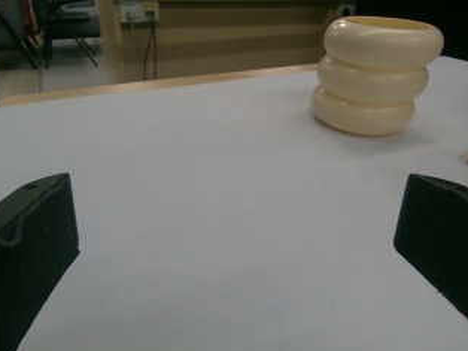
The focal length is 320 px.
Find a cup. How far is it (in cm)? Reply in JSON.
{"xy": [377, 73], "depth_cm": 29.4}
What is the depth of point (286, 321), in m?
0.16
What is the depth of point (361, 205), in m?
0.24
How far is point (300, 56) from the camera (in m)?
1.73
